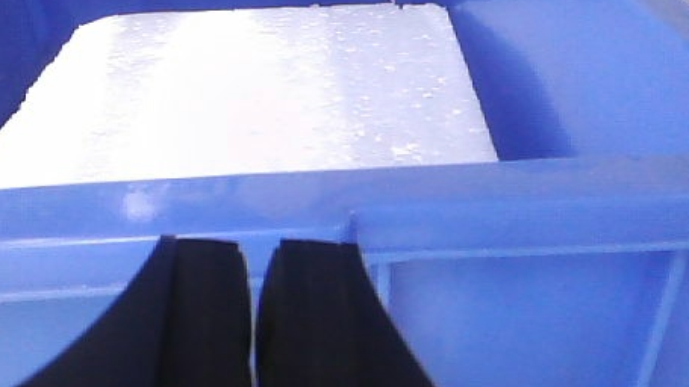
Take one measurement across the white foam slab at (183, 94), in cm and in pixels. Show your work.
Real span: about 24.7 cm
Opposite edges: (21, 104), (471, 79)
Span in the image = sqrt((471 - 21)^2 + (104 - 79)^2) = 451 px
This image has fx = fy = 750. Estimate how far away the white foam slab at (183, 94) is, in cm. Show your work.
Depth = focal length * real span / span in the image = 750 * 24.7 / 451 = 41.1 cm
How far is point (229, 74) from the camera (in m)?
0.431
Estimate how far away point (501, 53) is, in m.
0.380
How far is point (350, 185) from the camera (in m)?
0.166
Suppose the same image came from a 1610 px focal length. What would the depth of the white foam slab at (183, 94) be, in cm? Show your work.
Depth = focal length * real span / span in the image = 1610 * 24.7 / 451 = 88.2 cm
